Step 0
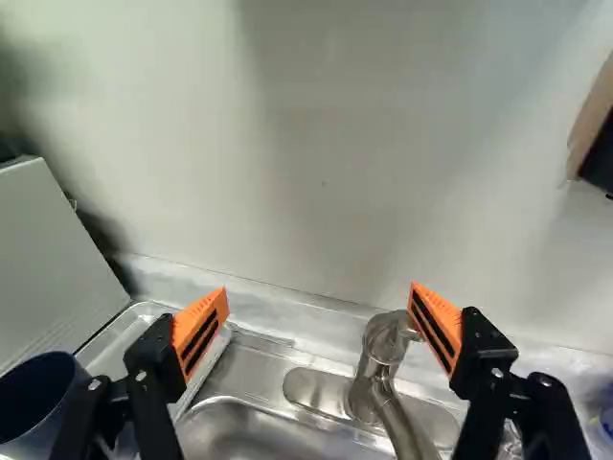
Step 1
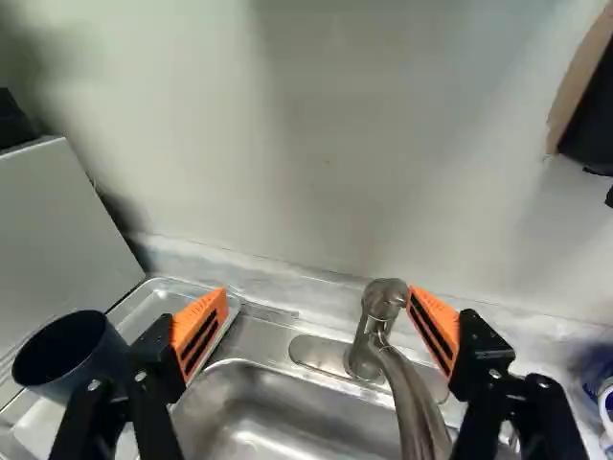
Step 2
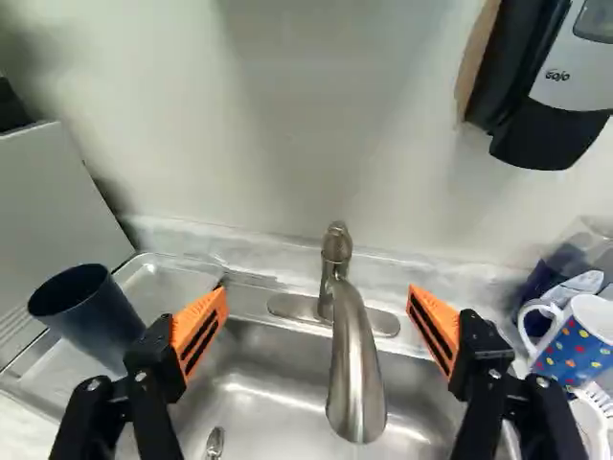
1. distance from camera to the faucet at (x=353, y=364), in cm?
Roughly 18.8 cm.
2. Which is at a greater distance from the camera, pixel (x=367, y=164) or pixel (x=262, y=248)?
Pixel (x=262, y=248).
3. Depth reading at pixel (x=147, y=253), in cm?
Roughly 55.2 cm.
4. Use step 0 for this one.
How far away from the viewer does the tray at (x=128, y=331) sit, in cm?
Roughly 44.7 cm.
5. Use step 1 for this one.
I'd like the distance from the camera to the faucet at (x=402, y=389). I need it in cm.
Roughly 18.9 cm.
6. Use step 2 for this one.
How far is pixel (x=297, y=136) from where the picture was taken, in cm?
Roughly 37.0 cm.
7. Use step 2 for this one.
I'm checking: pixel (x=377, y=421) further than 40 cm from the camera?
No.
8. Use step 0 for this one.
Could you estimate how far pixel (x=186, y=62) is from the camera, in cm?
Roughly 25.1 cm.
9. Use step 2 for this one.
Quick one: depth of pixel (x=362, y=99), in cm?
Roughly 32.1 cm.
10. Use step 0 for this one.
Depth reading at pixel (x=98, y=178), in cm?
Roughly 39.1 cm.
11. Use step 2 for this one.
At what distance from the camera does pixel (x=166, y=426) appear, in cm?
Roughly 8.5 cm.
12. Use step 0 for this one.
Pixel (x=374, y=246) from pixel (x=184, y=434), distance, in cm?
Roughly 39.0 cm.
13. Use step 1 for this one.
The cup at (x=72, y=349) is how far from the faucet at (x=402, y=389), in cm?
Roughly 37.8 cm.
